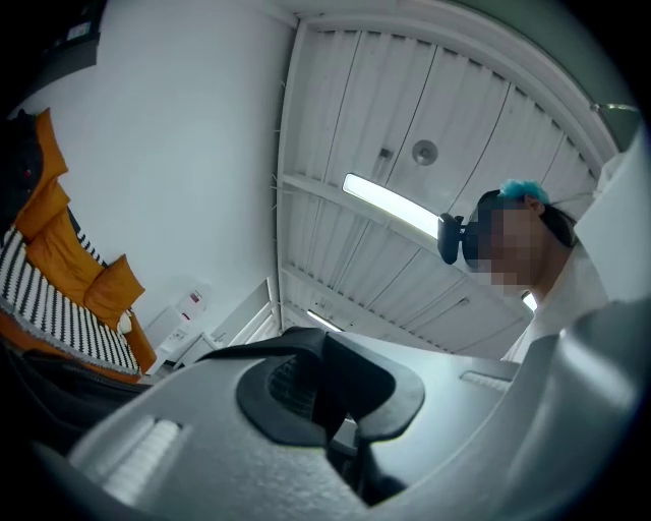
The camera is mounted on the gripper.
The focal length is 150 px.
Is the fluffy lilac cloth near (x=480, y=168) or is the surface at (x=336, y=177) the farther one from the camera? not in the image
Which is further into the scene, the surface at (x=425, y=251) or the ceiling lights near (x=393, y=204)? the surface at (x=425, y=251)
